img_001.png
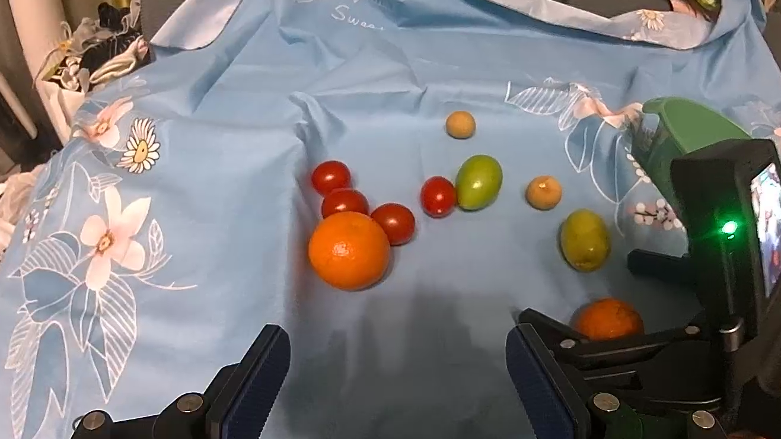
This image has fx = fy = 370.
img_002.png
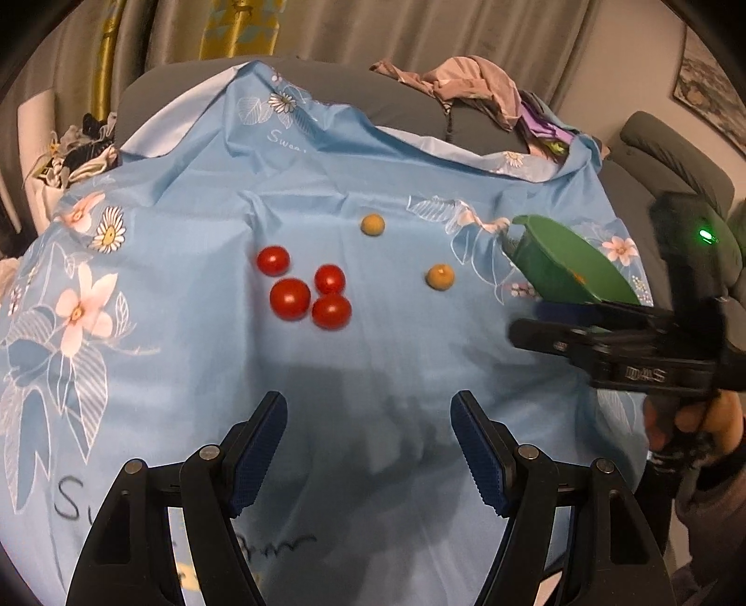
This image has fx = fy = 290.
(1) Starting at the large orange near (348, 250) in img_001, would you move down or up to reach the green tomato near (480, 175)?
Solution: up
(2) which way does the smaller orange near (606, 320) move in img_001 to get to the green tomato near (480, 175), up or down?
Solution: up
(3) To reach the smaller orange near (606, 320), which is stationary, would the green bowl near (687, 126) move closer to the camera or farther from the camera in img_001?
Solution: closer
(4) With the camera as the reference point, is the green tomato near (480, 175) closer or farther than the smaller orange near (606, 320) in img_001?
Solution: farther
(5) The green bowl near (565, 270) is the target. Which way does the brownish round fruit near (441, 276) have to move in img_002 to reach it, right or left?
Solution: right
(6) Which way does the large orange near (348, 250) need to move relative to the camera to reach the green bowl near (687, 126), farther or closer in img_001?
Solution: farther
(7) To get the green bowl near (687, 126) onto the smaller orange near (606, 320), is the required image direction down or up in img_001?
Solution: down
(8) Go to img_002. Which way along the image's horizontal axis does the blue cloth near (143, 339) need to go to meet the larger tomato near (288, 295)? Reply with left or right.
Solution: right
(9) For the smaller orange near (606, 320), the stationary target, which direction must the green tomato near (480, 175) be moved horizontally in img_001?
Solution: right
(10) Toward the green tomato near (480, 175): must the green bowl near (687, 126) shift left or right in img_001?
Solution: left
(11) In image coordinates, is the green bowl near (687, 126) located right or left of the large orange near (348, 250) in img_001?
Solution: right
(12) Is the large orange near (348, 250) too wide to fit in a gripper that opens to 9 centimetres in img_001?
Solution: no
